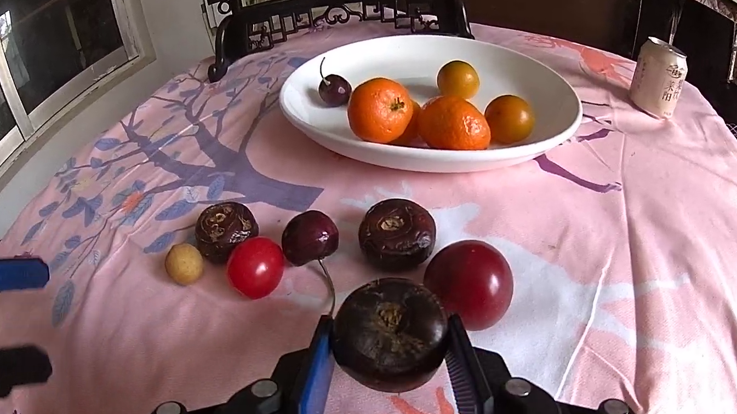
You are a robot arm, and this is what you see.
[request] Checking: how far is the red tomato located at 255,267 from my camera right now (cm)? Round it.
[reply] About 15 cm.
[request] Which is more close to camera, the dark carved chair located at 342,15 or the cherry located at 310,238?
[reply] The cherry, it seems.
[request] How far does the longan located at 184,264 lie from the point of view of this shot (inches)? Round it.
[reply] The depth is 6 in.
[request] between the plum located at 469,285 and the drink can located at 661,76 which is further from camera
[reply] It's the drink can.
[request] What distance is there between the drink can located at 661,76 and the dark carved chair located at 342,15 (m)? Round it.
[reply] Around 0.44 m.
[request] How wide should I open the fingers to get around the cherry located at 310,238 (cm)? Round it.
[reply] Probably around 3 cm.
